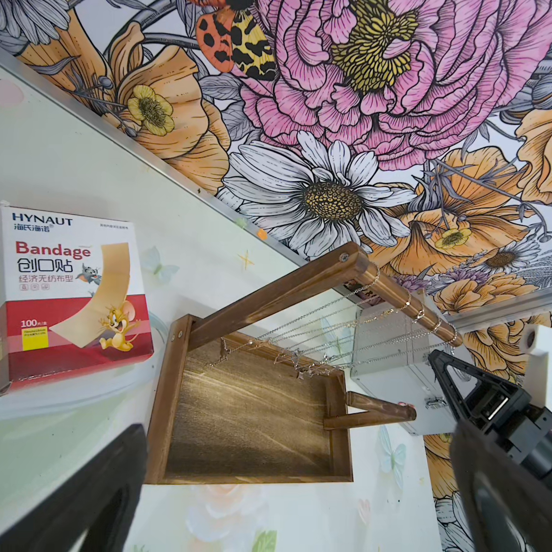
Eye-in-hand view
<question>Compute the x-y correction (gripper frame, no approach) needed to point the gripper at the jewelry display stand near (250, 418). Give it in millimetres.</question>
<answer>left by 69 / down by 255</answer>
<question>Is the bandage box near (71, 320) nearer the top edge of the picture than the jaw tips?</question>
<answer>yes</answer>
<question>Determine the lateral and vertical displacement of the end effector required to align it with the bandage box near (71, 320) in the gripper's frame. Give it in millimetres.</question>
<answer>left by 189 / down by 63</answer>
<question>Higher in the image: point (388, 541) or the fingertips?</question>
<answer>the fingertips</answer>
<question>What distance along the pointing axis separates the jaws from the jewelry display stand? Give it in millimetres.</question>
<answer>211</answer>
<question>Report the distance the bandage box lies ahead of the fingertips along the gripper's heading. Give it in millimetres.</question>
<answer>146</answer>
